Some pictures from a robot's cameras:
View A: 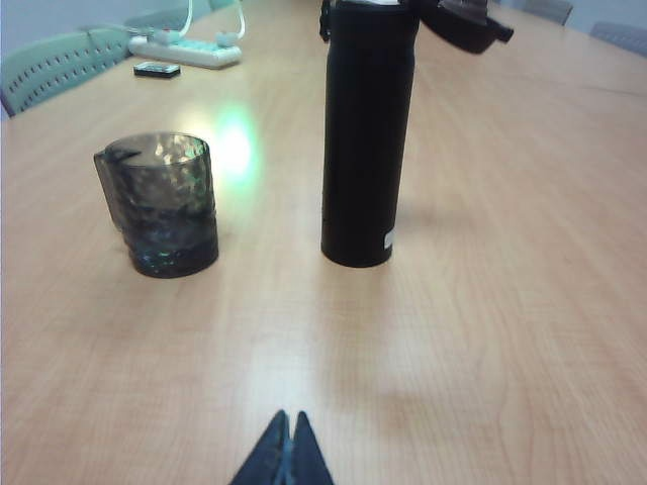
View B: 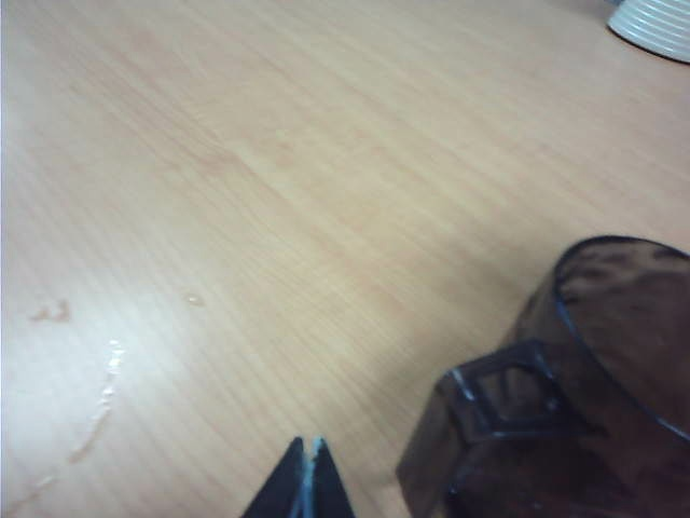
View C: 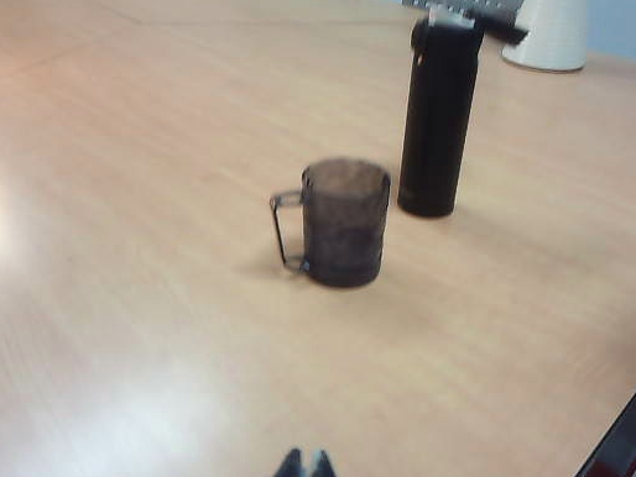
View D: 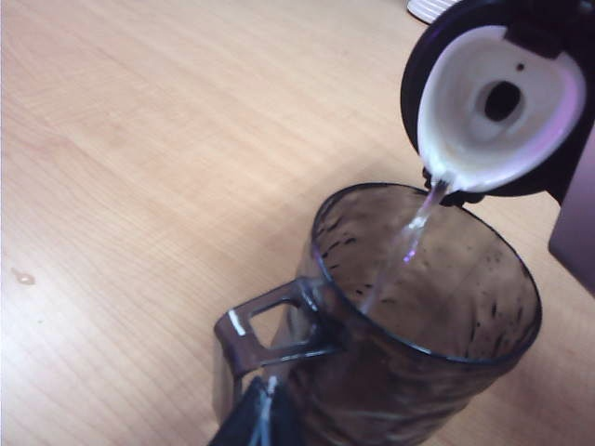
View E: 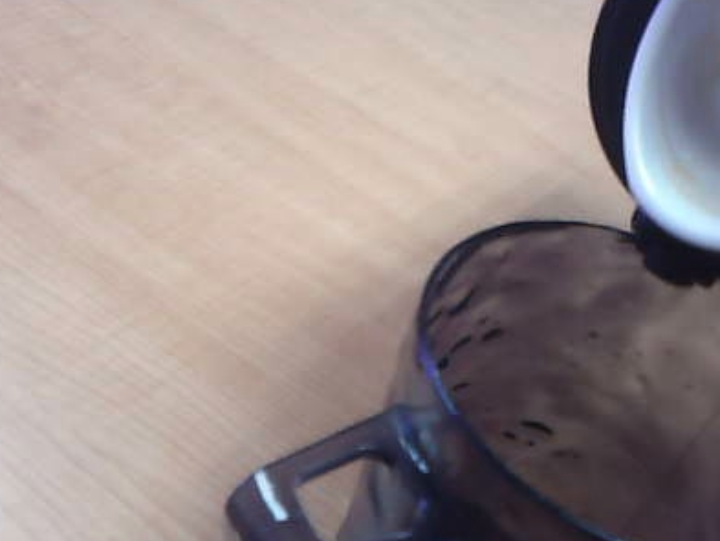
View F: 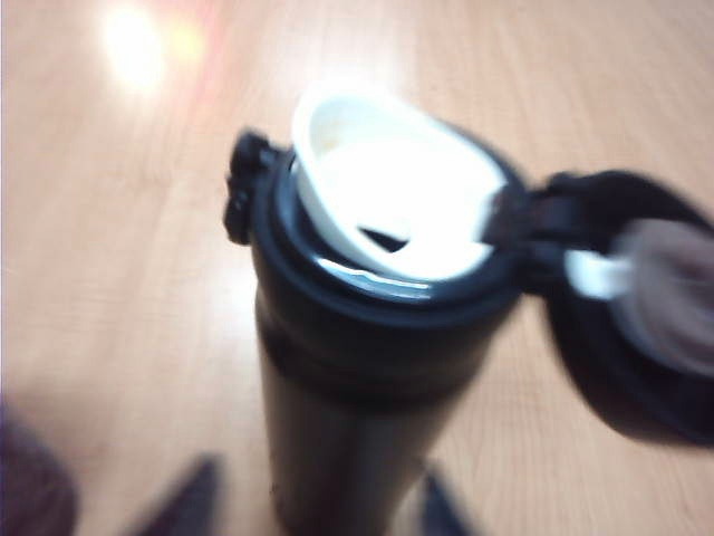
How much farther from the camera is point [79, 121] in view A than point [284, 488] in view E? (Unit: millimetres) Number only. 590
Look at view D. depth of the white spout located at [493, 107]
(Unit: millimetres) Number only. 160
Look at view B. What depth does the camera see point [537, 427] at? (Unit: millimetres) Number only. 114
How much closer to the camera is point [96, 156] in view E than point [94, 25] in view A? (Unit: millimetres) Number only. 758
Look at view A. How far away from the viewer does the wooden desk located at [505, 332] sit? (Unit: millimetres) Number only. 325
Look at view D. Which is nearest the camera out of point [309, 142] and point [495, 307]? point [495, 307]
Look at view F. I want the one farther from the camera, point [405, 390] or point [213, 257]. point [213, 257]
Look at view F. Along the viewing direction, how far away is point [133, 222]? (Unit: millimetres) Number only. 355
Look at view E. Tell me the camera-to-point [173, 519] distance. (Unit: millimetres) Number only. 200
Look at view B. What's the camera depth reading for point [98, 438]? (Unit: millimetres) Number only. 167
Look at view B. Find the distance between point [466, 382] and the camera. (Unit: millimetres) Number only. 118
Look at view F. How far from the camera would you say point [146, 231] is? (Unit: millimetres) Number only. 351
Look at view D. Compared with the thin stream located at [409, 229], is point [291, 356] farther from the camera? no
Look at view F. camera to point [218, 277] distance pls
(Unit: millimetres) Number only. 334
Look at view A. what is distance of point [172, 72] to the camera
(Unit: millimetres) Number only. 967
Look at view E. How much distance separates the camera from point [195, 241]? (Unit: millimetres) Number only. 279
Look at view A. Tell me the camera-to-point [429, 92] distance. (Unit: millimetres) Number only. 910
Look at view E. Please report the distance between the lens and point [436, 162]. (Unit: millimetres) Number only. 354
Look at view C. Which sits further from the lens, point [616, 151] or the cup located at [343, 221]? point [616, 151]
